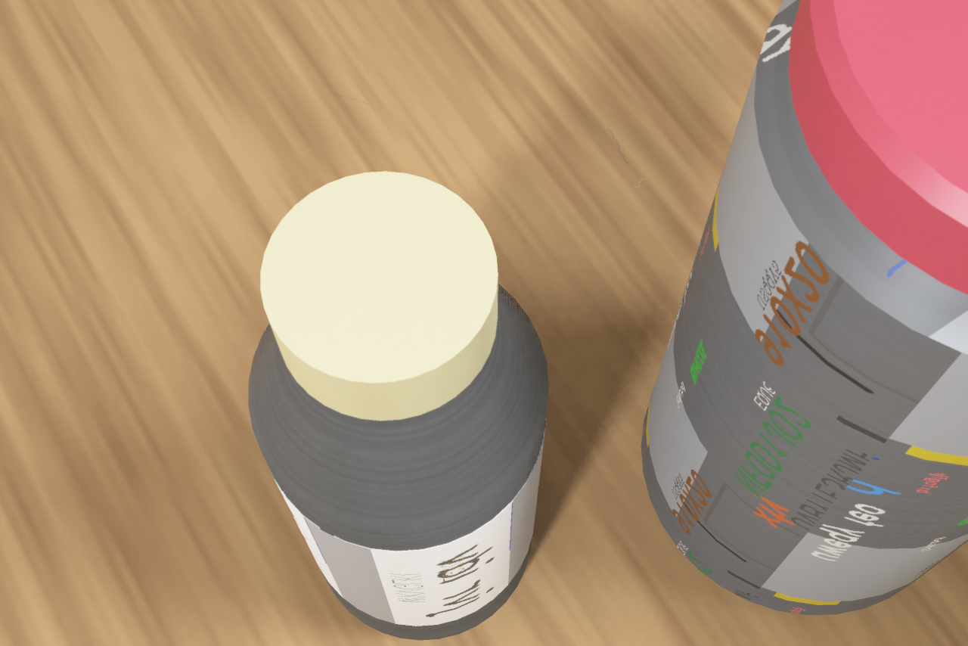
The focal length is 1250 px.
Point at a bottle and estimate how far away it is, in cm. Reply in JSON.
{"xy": [400, 402], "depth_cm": 15.7}
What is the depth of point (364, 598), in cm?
23.0
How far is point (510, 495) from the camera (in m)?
0.19
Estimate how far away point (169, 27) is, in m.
0.32
